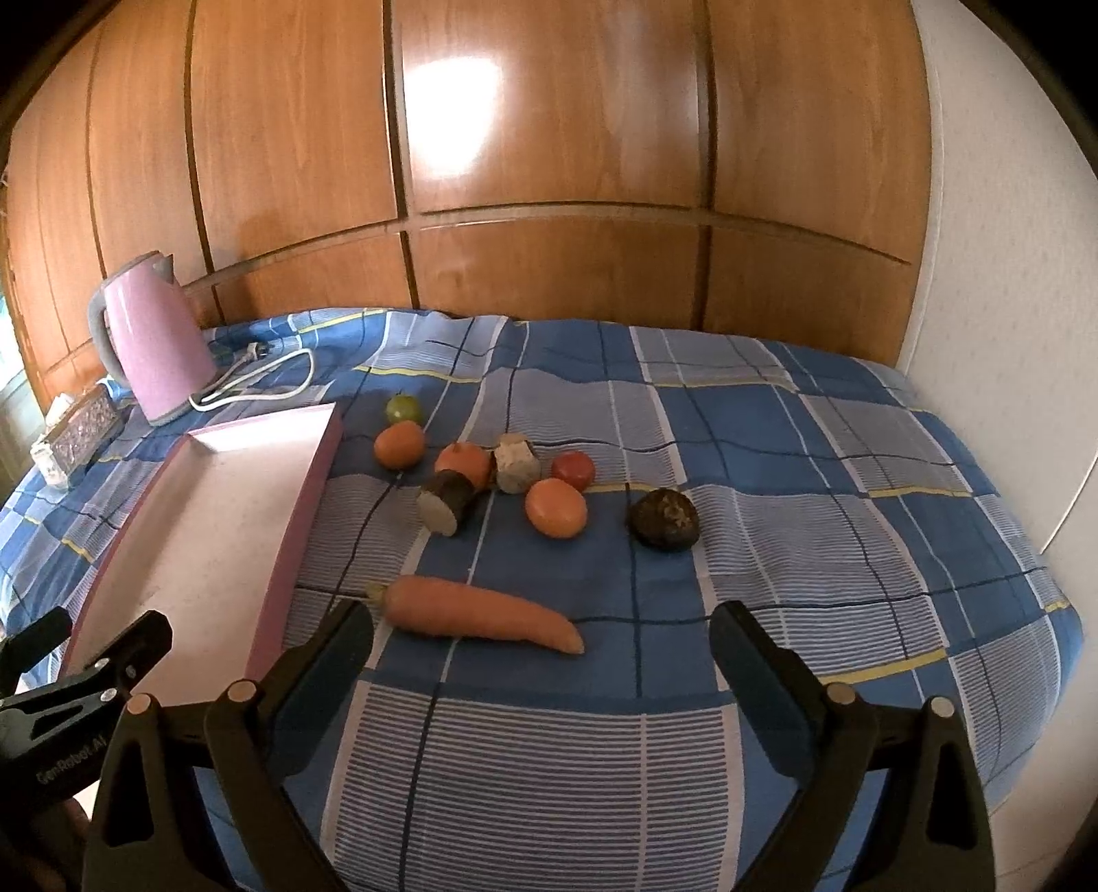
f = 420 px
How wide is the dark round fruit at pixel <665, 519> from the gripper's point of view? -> 4.3 centimeters
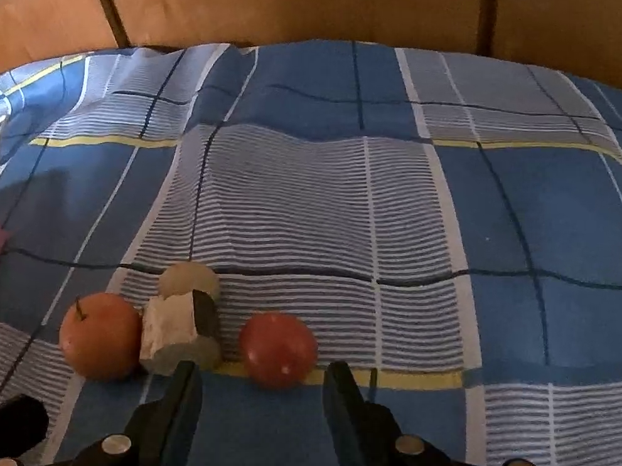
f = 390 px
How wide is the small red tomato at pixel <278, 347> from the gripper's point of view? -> 2.8 centimeters
